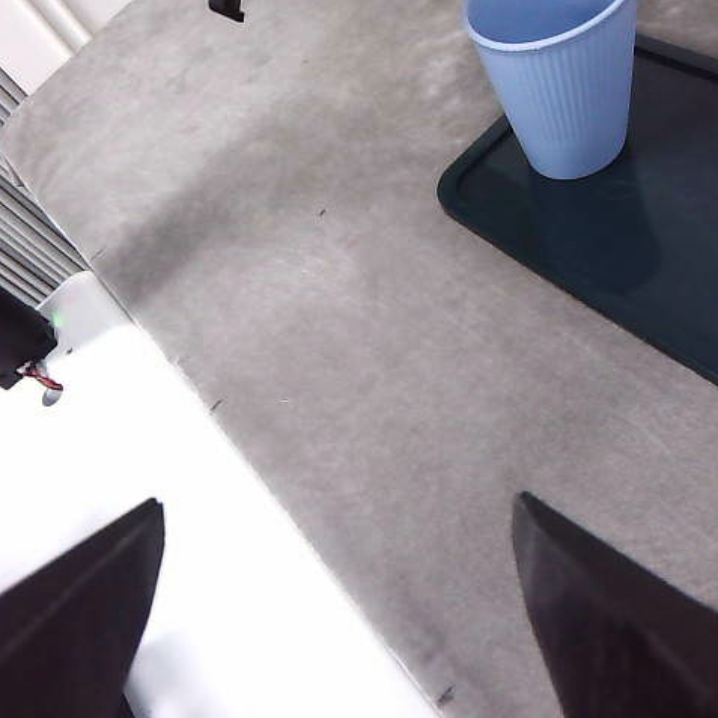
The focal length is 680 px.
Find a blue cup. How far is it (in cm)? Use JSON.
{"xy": [556, 51], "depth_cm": 31.3}
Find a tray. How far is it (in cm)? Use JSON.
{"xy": [657, 240], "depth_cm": 35.9}
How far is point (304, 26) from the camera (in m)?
0.613
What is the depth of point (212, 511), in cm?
40.3
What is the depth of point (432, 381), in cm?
38.1
